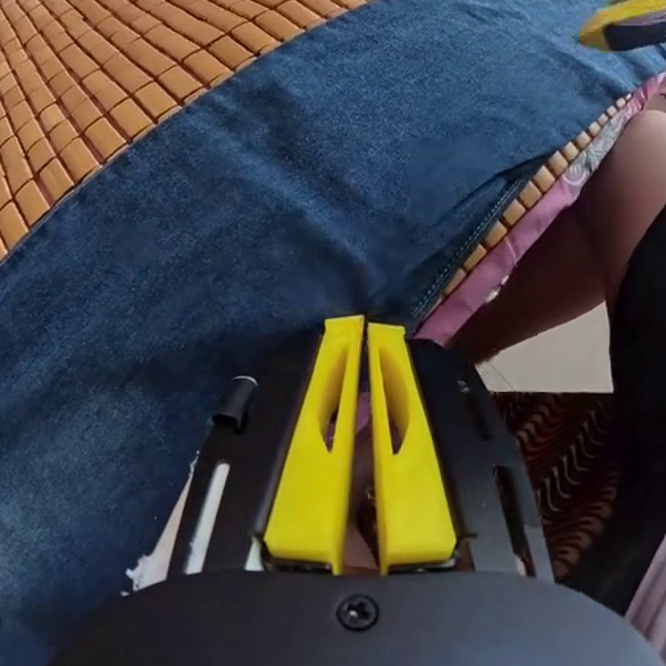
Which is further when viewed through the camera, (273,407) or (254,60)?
(254,60)

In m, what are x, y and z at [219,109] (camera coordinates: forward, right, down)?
(0.226, -0.083, -0.154)

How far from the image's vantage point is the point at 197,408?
0.191 meters

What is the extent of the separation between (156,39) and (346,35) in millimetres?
177

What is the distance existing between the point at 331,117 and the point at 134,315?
17.6 cm

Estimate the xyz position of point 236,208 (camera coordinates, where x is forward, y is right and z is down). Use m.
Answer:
(0.210, -0.058, -0.073)

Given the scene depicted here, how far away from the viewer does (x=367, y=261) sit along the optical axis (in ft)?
0.681

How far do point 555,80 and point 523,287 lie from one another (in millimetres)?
271

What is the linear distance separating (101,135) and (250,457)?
28.7 cm

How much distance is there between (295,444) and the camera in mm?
81

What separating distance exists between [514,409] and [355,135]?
14.38 inches

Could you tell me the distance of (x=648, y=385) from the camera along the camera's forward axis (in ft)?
0.656

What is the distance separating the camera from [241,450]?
0.079 metres

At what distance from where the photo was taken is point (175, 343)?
19.6 centimetres

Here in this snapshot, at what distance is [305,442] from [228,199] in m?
0.176

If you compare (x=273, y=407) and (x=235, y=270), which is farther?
(x=235, y=270)

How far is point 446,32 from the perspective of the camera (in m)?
0.244

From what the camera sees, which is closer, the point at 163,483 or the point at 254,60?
the point at 163,483

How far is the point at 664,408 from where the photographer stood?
18.1 centimetres

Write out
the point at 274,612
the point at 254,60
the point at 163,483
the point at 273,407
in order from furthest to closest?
the point at 254,60, the point at 163,483, the point at 273,407, the point at 274,612

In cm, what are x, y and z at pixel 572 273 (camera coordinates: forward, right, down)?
(37.9, 28.2, -6.9)

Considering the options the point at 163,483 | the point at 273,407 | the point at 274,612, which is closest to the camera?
the point at 274,612

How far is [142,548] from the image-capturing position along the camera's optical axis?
0.176 meters
